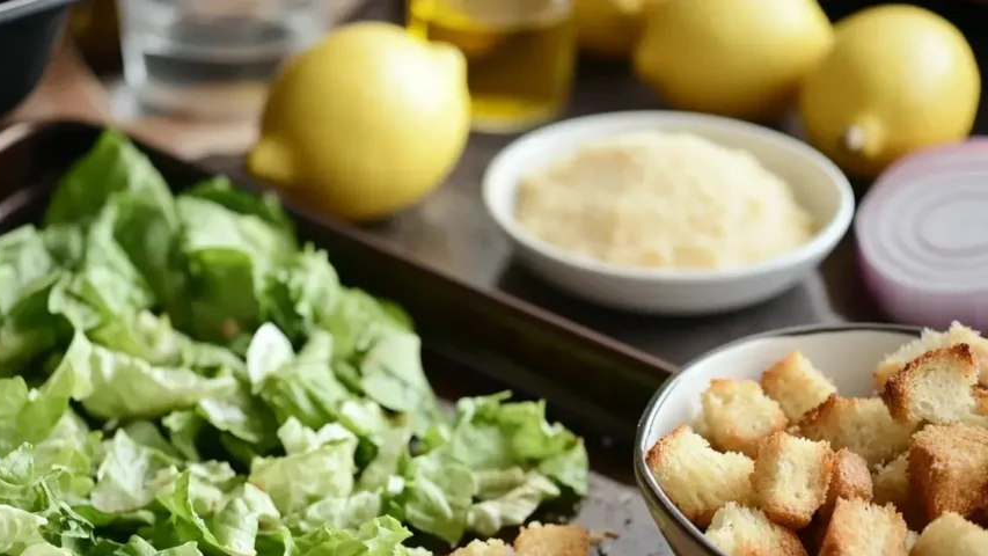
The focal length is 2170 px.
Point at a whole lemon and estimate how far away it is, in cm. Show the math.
Pixel: (365, 122)
Edges: (254, 172), (462, 75)
Apparent size = sqrt((462 - 254)**2 + (172 - 75)**2) = 230 px
Real size ~ 7.9 cm
Distance = focal length * real size / apparent size = 2170 * 7.9 / 230 = 74.5 cm
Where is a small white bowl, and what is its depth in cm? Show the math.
Pixel: (674, 285)
Edges: (485, 203), (848, 225)
Apparent size = sqrt((848 - 485)**2 + (225 - 203)**2) = 364 px
Real size ~ 12.2 cm
Distance = focal length * real size / apparent size = 2170 * 12.2 / 364 = 72.7 cm
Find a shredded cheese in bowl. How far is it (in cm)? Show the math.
Pixel: (664, 205)
Edges: (517, 196), (809, 214)
Apparent size = sqrt((809 - 517)**2 + (214 - 196)**2) = 293 px
Real size ~ 9.8 cm
Distance = focal length * real size / apparent size = 2170 * 9.8 / 293 = 72.6 cm
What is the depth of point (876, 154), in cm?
76.0
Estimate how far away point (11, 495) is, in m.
0.600
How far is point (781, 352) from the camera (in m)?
0.632
